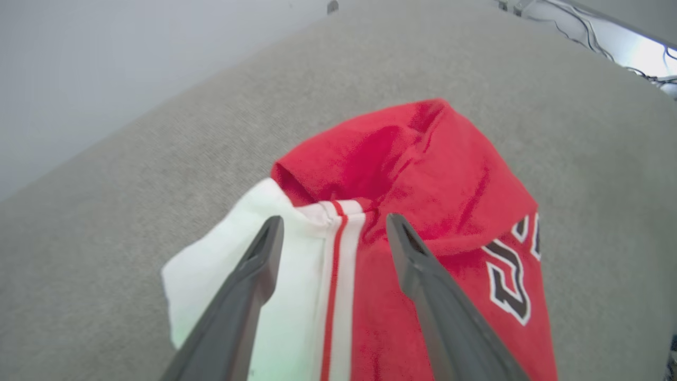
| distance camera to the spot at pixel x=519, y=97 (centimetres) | 27 |
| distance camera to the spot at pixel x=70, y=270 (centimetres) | 17 |
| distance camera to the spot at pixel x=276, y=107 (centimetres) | 26 |
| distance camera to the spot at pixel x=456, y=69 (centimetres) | 29 |
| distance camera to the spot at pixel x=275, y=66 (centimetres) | 30 |
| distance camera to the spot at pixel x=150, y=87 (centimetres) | 38 |
